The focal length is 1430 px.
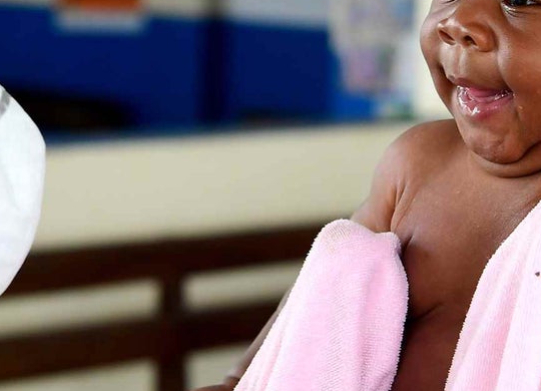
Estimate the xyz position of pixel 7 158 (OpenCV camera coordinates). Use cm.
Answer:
(-15, -2, 82)

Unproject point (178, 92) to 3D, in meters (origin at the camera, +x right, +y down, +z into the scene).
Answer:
(-0.47, -0.52, 7.27)

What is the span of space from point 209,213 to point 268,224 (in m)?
0.19

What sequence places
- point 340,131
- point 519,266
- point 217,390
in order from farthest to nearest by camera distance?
1. point 340,131
2. point 217,390
3. point 519,266

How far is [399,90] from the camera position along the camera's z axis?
5.32 m

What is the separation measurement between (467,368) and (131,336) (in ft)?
7.85

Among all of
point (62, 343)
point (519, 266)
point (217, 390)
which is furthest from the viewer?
point (62, 343)

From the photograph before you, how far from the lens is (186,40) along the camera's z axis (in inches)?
285

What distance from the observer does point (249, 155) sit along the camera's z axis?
3509mm

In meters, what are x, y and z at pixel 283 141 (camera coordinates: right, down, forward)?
(0.03, -0.13, 3.58)

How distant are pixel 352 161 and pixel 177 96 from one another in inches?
144

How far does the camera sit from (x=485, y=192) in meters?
1.04

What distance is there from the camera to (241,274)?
138 inches

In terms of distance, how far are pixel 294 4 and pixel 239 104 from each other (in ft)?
2.10

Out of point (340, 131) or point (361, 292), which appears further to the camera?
point (340, 131)

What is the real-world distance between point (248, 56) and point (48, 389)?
4.11 metres

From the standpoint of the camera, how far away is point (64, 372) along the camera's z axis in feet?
10.2

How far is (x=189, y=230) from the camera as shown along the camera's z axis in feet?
11.1

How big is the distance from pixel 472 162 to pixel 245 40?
6078mm

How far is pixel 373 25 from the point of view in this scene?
522cm

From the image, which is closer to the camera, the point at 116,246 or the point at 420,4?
the point at 116,246

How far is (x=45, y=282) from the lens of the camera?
3.00 meters

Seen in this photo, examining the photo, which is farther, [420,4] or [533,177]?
[420,4]
